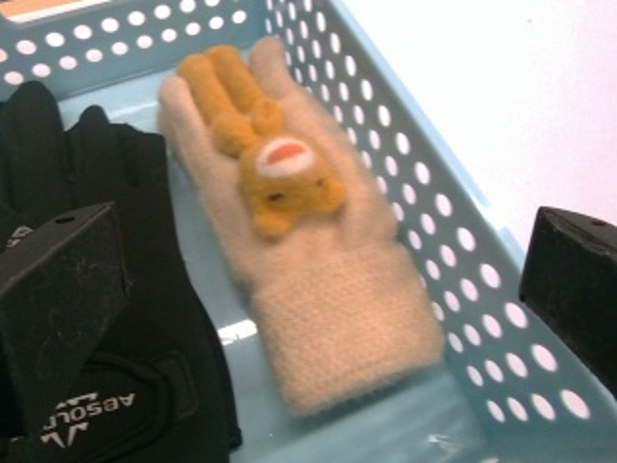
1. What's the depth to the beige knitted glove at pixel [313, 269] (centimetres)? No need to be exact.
17 centimetres.
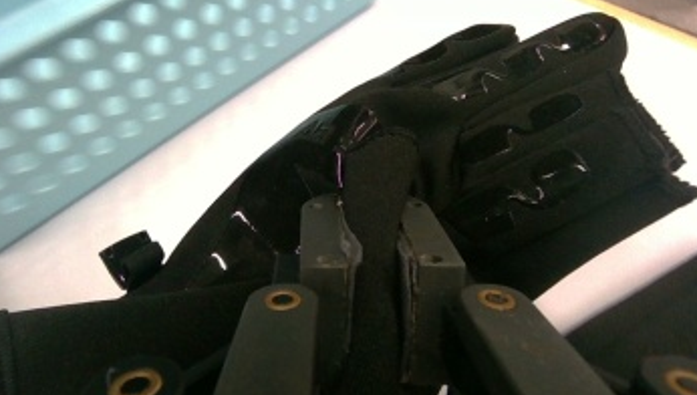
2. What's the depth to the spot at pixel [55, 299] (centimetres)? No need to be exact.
18 centimetres.
